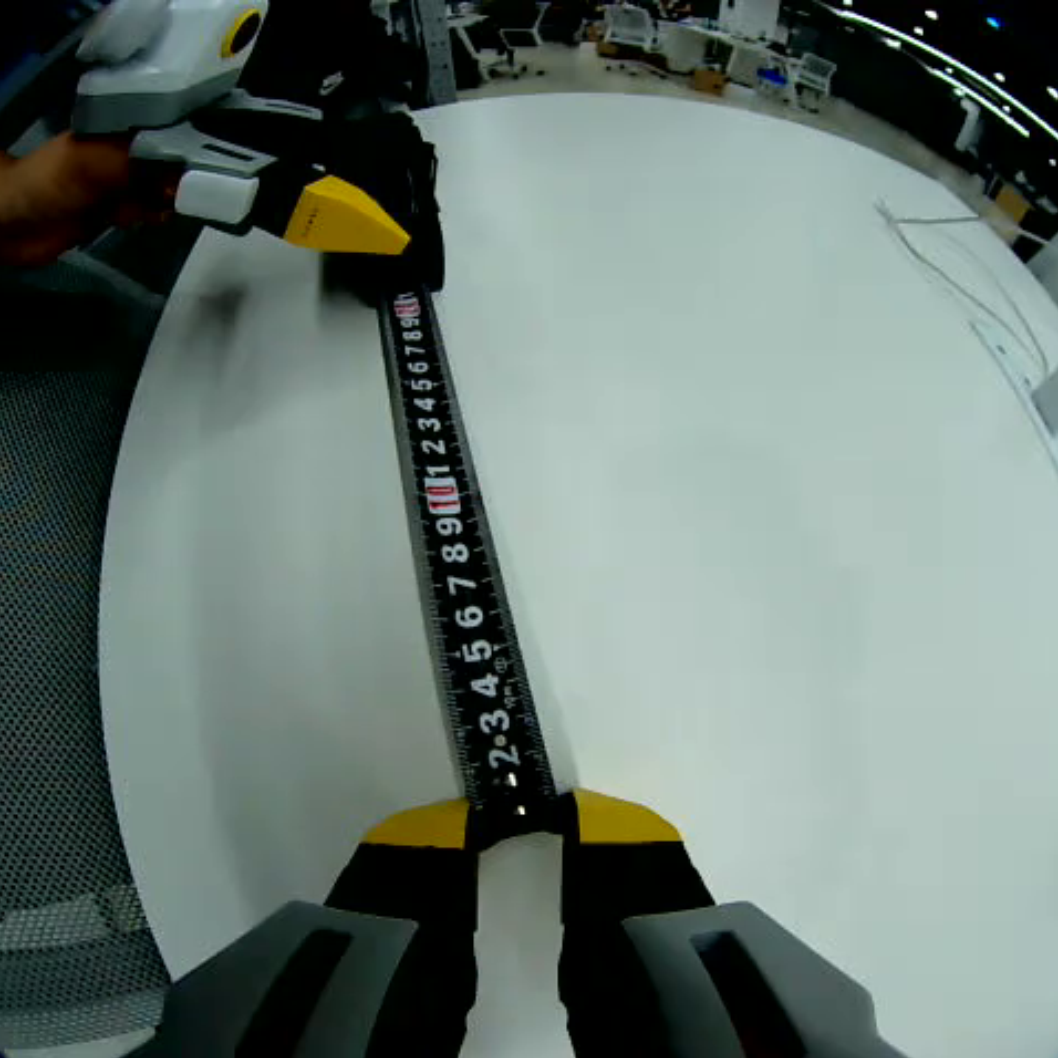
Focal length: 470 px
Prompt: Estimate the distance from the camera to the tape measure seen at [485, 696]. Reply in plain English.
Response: The camera sees the tape measure seen at [485, 696] at a depth of 113 mm.

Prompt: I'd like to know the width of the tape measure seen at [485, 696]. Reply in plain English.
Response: A grasp on the tape measure seen at [485, 696] requires a jaw opening of about 21 mm.

